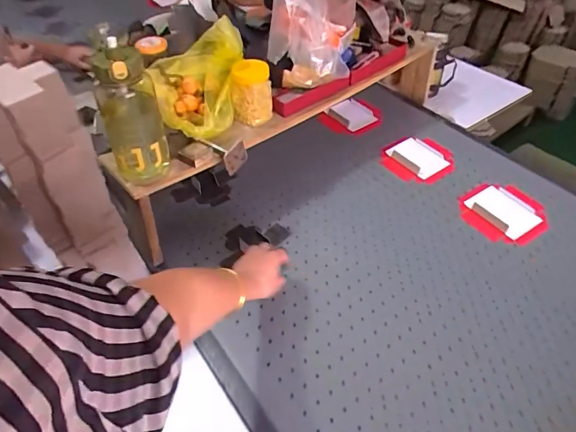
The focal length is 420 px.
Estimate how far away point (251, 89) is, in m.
0.782
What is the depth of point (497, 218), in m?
0.868
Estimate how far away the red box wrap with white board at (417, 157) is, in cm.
100.4
